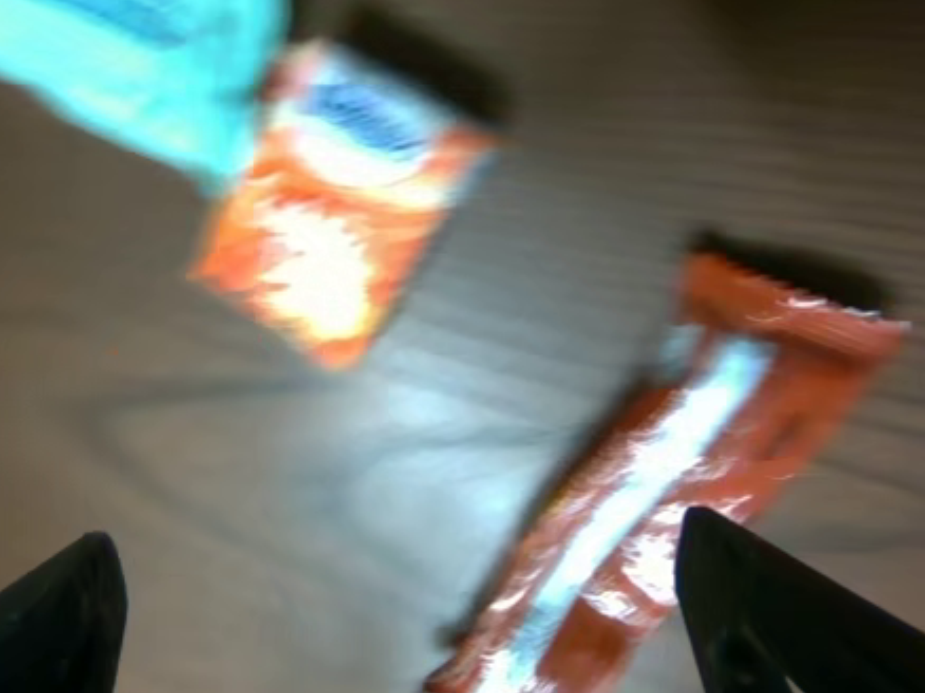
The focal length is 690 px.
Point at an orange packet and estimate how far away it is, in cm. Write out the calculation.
Location: (334, 210)
Edge pixels: (257, 317), (402, 81)
Span in the image = √((402 - 257)² + (317 - 81)²) = 277 px
Real span ≈ 7.2 cm
Depth = focal length × real span / span in the image = 690 × 7.2 / 277 = 17.9 cm
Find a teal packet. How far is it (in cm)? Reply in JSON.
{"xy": [138, 32], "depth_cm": 18.4}
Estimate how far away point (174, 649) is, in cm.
28.3
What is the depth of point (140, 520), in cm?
26.9
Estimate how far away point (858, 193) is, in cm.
16.5
